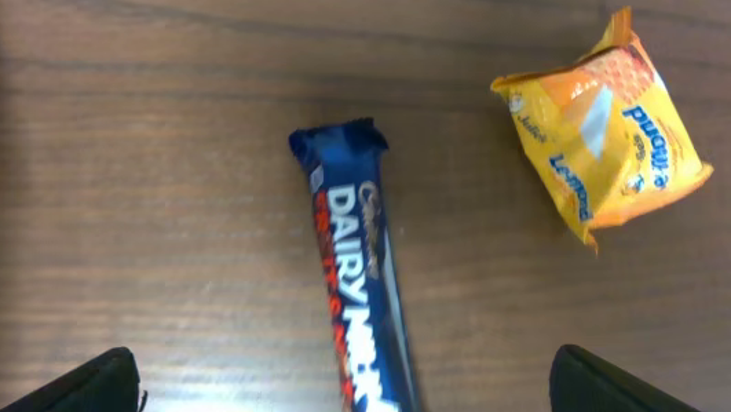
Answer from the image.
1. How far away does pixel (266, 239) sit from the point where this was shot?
17.9cm
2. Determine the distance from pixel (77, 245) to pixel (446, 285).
15.0cm
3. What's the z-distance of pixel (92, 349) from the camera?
17.0cm
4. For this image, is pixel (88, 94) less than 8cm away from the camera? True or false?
false
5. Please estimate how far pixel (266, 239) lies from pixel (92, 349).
8.2cm
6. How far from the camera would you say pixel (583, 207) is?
17.3cm
